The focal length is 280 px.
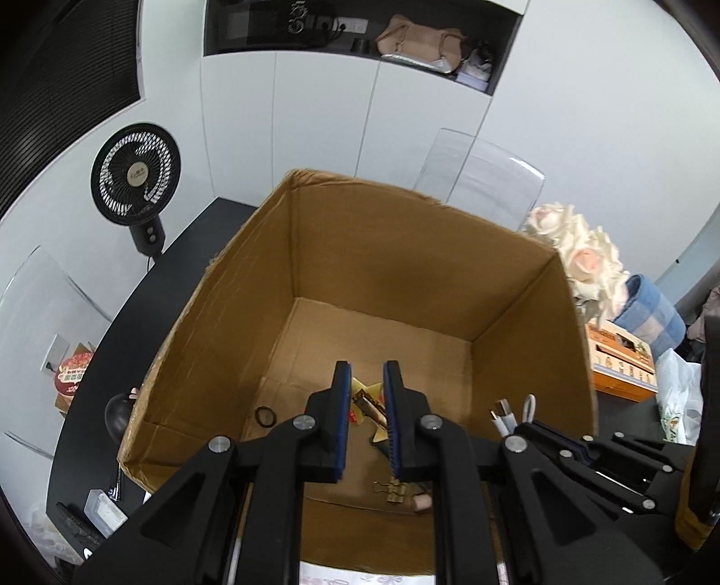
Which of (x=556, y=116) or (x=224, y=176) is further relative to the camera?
(x=224, y=176)

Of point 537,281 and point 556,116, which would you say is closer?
point 537,281

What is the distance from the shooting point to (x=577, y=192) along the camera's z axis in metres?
0.880

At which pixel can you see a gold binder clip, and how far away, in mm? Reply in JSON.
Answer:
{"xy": [392, 488], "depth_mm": 265}

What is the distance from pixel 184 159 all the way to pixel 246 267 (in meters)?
1.521

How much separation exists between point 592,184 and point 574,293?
1003 millimetres

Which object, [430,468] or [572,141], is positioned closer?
[430,468]

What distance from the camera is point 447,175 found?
103.2cm

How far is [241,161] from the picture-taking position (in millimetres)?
1181

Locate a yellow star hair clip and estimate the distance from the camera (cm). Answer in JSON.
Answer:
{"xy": [367, 403], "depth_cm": 12.2}

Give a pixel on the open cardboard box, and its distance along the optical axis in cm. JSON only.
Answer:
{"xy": [450, 288], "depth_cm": 32.1}

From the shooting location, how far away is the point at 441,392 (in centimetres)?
35.2

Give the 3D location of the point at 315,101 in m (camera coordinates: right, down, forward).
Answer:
(-0.204, -0.785, 0.893)

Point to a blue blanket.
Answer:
(653, 315)

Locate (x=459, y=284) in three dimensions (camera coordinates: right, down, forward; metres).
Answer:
(0.108, -0.015, 0.313)

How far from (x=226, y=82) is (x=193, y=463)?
139.8 centimetres

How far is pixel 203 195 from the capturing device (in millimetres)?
1373

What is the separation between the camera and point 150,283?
377mm

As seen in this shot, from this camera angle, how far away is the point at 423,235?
0.269m

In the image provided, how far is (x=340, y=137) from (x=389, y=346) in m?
0.977

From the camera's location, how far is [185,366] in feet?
0.504

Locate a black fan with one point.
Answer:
[135,175]
